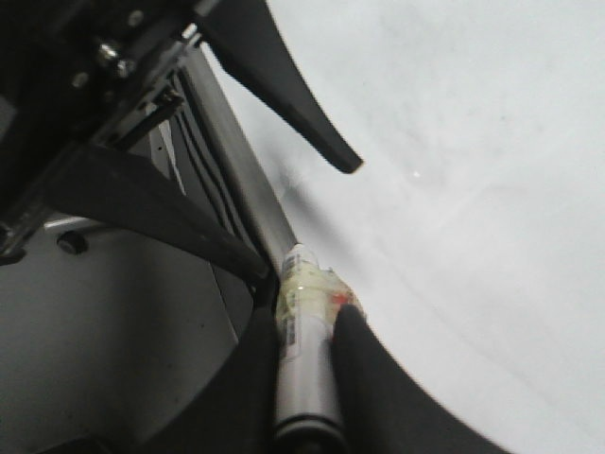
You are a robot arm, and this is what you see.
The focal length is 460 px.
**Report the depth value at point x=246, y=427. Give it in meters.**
roughly 0.07 m

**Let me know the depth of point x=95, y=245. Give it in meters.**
roughly 1.30 m

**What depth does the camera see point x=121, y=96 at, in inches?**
roughly 6 in

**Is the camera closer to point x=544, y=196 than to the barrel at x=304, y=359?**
no

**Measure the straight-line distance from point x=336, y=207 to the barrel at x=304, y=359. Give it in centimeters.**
roughly 18 cm

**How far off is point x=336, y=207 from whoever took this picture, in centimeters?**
roughly 27 cm

